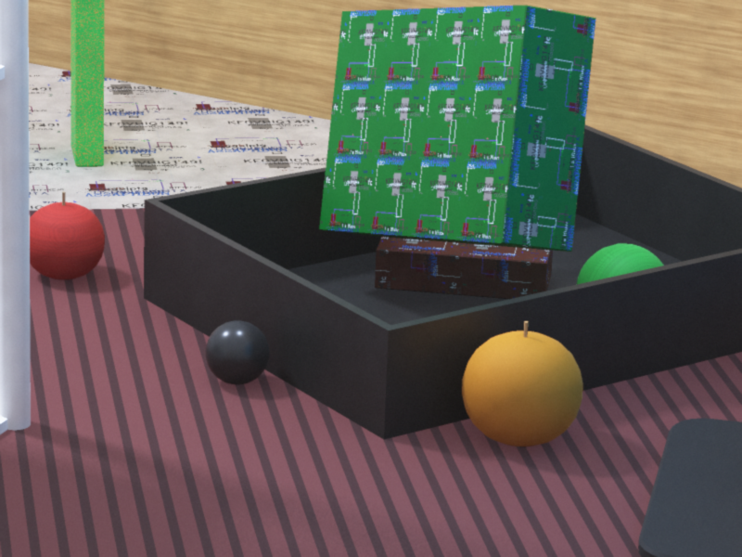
**Estimate depth: the ball @ x=236, y=352.**
1.87 m

**Quick one: depth of the box @ x=459, y=125?**
1.92 m

**Need depth of pixel x=202, y=202 from the camera.**
2.04 m

**Please estimate how far pixel x=427, y=288 lies from pixel x=37, y=193.**
2.90 m

**Need depth of pixel x=262, y=461 from the camera.**
1.77 m

